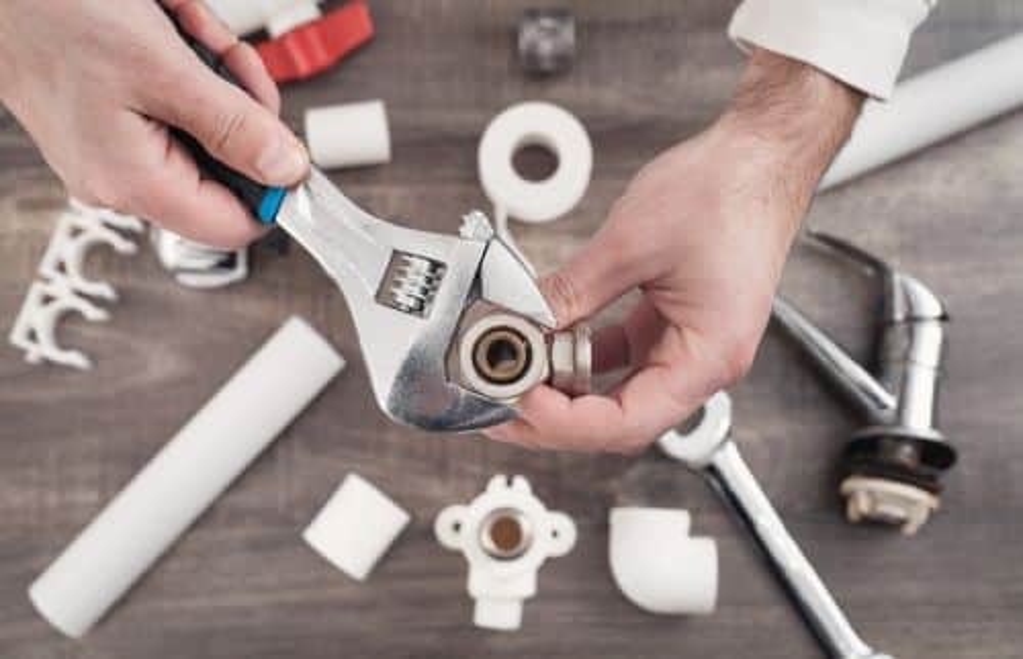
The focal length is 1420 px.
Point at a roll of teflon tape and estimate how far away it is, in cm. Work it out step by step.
Pixel: (535, 136)
Opposite edges: (530, 222), (539, 103)
Span in pixels = sqrt((539 - 530)^2 + (222 - 103)^2) = 119 px
Actual span ≈ 5.5 cm
Distance = focal length * actual span / span in pixels = 1420 * 5.5 / 119 = 65.6 cm
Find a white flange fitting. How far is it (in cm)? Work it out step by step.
Pixel: (504, 547)
Opposite edges: (494, 629), (514, 477)
Span in pixels = sqrt((514 - 494)^2 + (629 - 477)^2) = 153 px
Actual span ≈ 6.7 cm
Distance = focal length * actual span / span in pixels = 1420 * 6.7 / 153 = 62.2 cm
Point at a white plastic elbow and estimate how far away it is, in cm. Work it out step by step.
Pixel: (663, 561)
Opposite edges: (612, 510), (713, 610)
Span in pixels = sqrt((713 - 612)^2 + (610 - 510)^2) = 142 px
Actual span ≈ 6.3 cm
Distance = focal length * actual span / span in pixels = 1420 * 6.3 / 142 = 63.0 cm
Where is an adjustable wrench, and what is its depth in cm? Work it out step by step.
Pixel: (399, 287)
Opposite edges: (183, 37), (514, 410)
Span in pixels = sqrt((514 - 183)^2 + (410 - 37)^2) = 499 px
Actual span ≈ 18.6 cm
Distance = focal length * actual span / span in pixels = 1420 * 18.6 / 499 = 52.9 cm
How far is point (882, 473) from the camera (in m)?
0.627
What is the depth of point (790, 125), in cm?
57.6
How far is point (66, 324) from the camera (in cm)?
66.7
